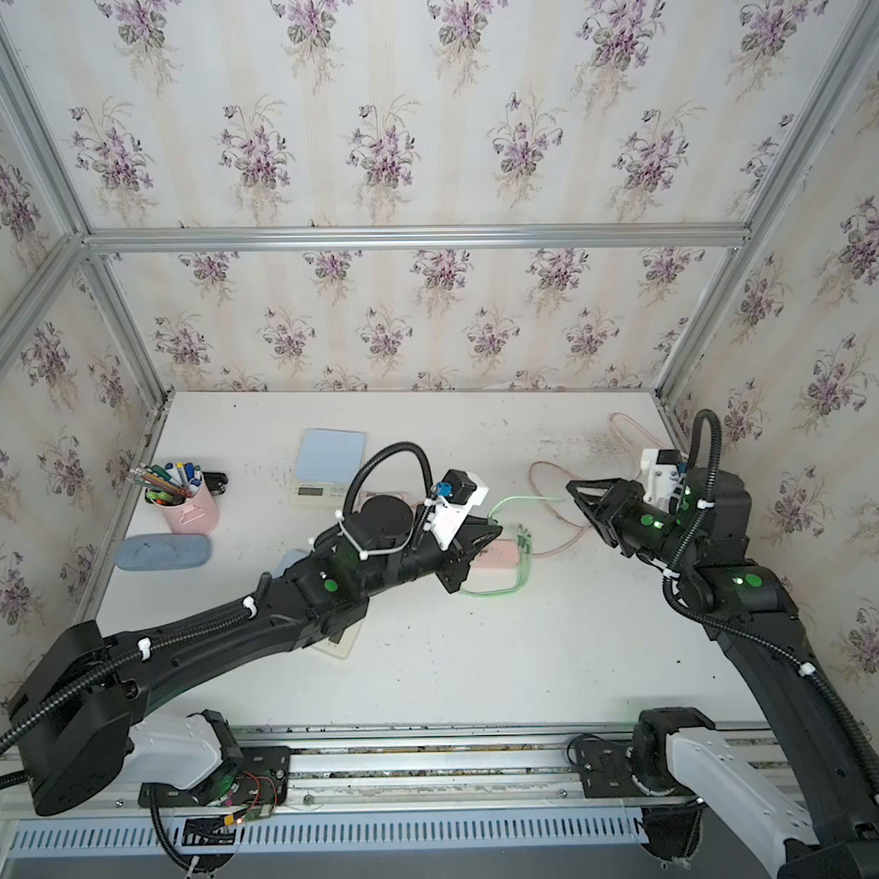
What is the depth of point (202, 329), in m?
1.12
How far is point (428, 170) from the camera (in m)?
0.91
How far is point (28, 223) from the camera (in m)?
0.83
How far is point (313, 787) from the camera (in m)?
0.73
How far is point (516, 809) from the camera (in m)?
0.72
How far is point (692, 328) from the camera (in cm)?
112.6
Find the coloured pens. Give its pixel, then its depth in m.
(170, 483), 0.940 m
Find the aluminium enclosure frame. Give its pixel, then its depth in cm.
(743, 239), 96.0 cm
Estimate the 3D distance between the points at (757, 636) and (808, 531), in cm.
51.1
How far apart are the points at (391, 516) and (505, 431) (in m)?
0.65
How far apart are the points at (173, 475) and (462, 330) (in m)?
0.64
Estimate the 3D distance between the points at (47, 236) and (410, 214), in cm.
60.7
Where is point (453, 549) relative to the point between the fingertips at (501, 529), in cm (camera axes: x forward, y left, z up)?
-8.1, 7.1, -1.1
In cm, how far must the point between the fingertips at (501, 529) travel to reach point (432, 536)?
11.2
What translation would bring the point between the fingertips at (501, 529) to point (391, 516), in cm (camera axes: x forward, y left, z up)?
-13.7, 14.1, 3.6
